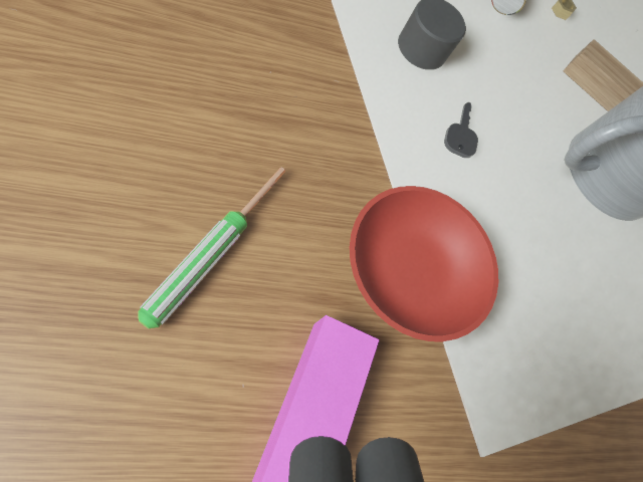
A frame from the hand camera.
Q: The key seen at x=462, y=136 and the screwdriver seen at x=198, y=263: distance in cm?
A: 19.5 centimeters
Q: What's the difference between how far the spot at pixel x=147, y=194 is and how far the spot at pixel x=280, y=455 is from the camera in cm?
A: 4.7 centimeters
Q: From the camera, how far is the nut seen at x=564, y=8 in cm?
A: 39.5 centimeters
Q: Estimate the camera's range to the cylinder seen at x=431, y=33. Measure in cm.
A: 30.9 centimeters
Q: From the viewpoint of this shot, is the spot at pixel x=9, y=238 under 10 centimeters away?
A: no
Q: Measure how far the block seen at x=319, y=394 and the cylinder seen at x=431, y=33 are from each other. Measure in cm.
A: 23.5 centimeters
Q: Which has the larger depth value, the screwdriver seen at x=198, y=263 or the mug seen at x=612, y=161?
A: the mug
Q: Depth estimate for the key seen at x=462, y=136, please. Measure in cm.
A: 31.9 centimeters
